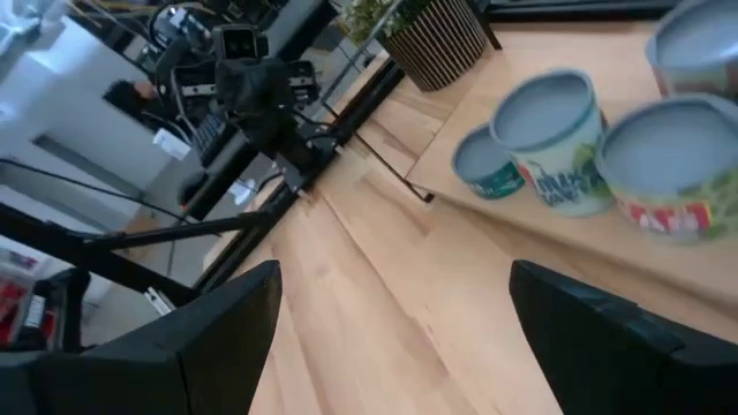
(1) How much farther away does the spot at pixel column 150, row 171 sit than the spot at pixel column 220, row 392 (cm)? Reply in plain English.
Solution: Around 441.1 cm deeper.
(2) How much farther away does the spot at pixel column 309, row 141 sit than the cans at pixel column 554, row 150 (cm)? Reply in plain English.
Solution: Around 50.7 cm deeper.
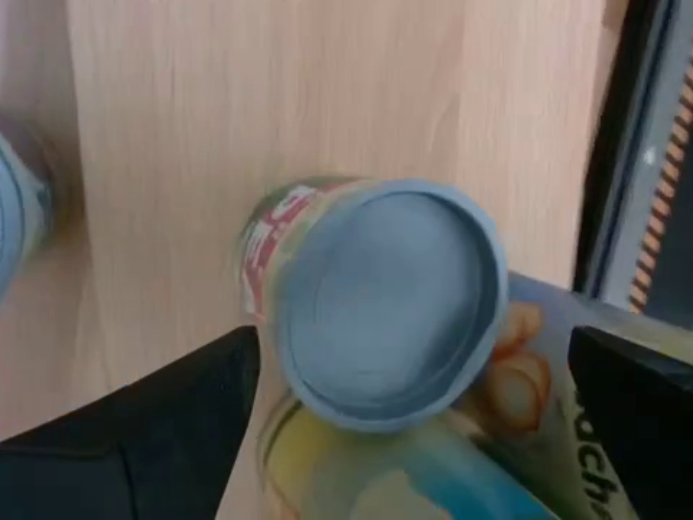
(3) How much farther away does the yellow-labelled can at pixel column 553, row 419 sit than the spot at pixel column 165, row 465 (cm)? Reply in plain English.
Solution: Around 6.6 cm deeper.
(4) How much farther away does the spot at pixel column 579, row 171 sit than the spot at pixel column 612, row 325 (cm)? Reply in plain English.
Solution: Around 7.4 cm deeper.
